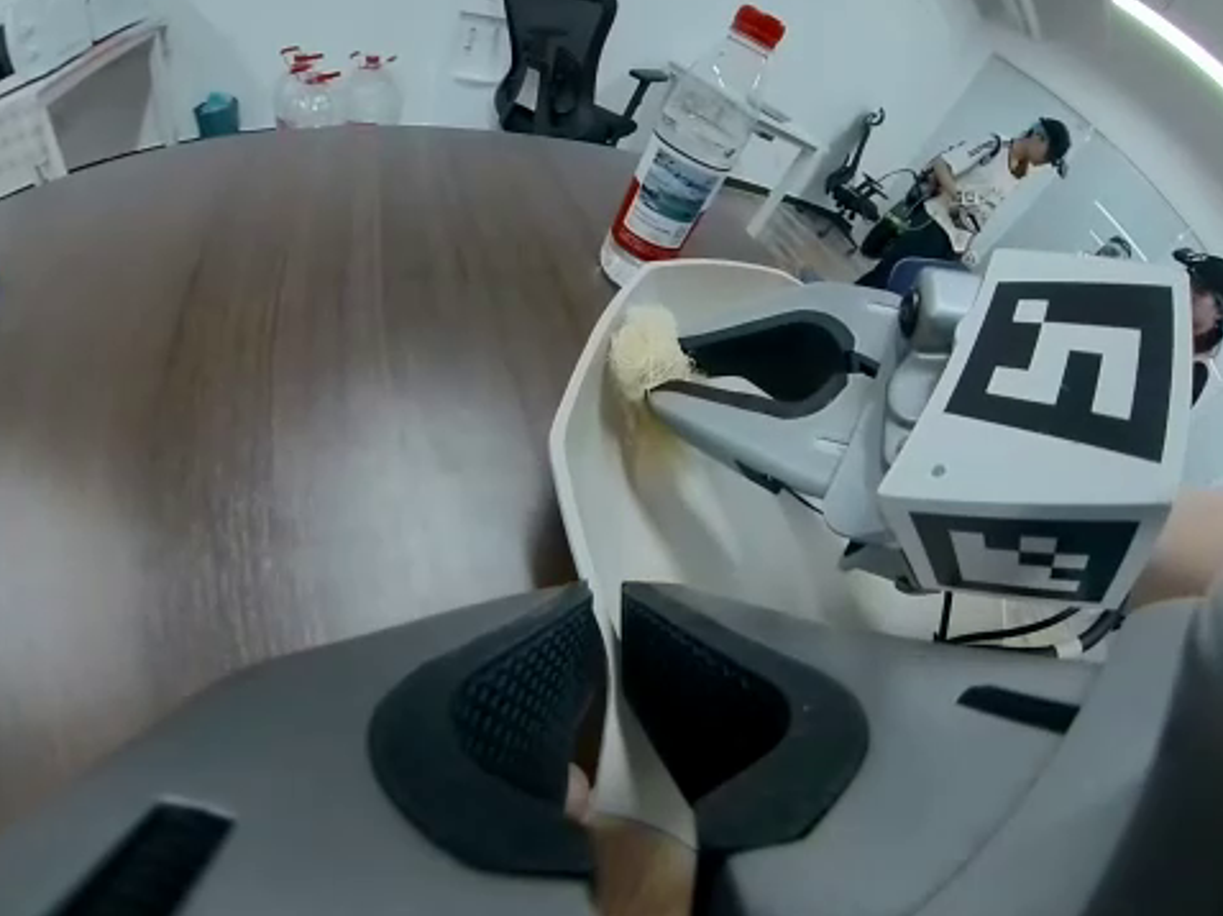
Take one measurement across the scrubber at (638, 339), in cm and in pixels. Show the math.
Actual size ≈ 3.7 cm
Endpoints: (627, 312), (657, 385)
Size in pixels = √((657 − 627)² + (385 − 312)²) = 79 px
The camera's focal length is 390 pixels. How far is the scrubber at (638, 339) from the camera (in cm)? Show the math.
Distance from the camera = focal length × actual size ÷ size in pixels = 390 × 3.7 ÷ 79 = 18.3 cm
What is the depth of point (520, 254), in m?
0.306
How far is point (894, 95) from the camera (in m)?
2.633
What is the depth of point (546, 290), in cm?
29.1
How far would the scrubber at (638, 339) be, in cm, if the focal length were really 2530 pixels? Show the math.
Distance from the camera = focal length × actual size ÷ size in pixels = 2530 × 3.7 ÷ 79 = 118.5 cm
